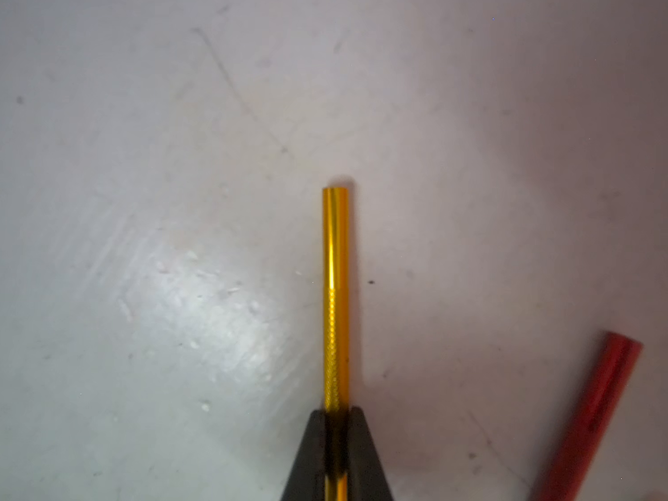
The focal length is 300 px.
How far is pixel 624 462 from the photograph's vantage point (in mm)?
93

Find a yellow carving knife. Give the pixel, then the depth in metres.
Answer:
(337, 289), 0.089 metres

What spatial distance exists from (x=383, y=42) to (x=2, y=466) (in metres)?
0.182

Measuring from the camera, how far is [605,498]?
94 millimetres

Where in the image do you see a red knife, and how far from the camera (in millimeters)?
[584, 428], 88 millimeters

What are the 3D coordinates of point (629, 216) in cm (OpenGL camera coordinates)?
(8.6, 0.9, -8.6)

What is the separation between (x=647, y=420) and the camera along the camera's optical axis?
0.091 meters

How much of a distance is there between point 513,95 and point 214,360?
0.385ft

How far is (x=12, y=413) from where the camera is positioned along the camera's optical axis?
103 millimetres

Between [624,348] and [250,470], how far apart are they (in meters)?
0.121

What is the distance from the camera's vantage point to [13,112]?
0.303 ft

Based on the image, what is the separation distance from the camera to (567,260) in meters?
0.088

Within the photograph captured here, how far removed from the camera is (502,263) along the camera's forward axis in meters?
0.089

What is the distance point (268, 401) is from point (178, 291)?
0.145 ft

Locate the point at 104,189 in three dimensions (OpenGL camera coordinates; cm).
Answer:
(-7.0, 1.7, -9.3)

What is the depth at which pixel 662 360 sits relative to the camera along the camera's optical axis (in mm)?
89
